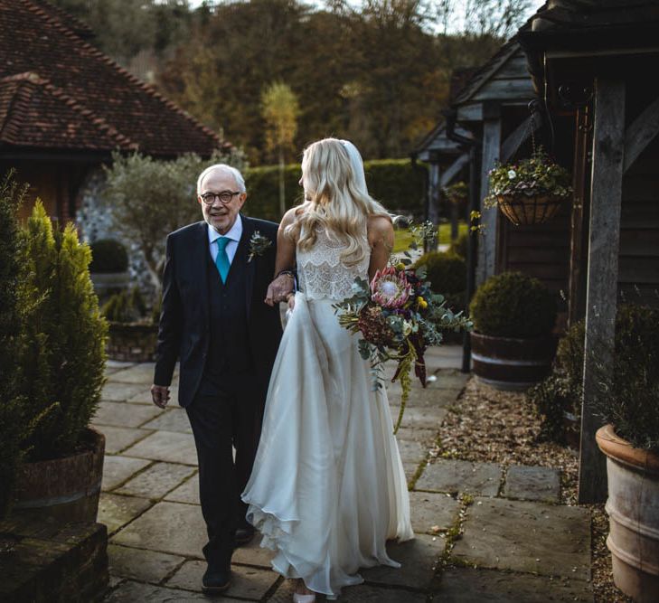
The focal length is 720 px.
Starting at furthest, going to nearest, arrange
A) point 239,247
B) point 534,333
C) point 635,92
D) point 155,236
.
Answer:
point 155,236 > point 534,333 > point 635,92 > point 239,247

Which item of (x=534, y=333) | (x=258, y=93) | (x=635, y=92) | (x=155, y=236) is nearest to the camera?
(x=635, y=92)

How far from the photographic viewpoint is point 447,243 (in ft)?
83.4

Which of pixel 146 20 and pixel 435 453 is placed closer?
pixel 435 453

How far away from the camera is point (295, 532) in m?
3.42

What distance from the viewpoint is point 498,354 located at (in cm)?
753

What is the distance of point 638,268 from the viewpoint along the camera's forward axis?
743cm

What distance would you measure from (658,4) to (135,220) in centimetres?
990

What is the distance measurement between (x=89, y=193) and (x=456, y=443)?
1144 cm

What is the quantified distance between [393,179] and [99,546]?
25.0 metres

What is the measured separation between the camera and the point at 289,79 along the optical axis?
35156mm

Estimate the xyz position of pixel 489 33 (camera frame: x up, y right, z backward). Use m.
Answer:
(9.69, 5.79, -26.14)

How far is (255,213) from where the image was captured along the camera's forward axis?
96.4 feet

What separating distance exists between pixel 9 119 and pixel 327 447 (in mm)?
12633

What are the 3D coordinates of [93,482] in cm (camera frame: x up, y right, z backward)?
(-98, -128, -392)

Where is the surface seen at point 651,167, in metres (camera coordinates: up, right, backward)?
(1.39, 3.33, -7.48)

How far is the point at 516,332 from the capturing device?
743cm

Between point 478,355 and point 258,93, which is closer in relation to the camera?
point 478,355

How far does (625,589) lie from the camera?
351 cm

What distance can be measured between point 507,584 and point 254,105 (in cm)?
3348

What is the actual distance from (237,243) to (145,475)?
2434 millimetres

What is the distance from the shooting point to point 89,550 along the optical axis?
3.45 meters

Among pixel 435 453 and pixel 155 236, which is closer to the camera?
pixel 435 453
